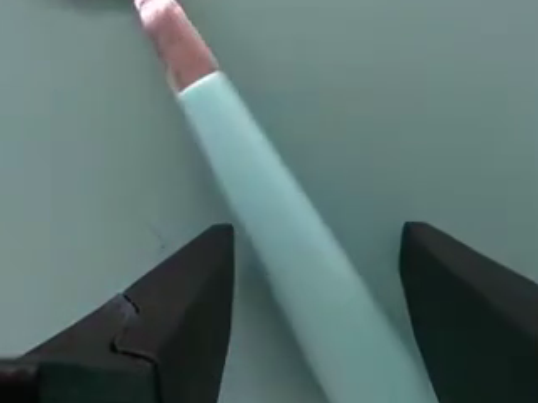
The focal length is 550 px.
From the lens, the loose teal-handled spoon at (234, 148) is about 4 inches away.
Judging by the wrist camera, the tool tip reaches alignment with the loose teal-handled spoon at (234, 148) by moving up.
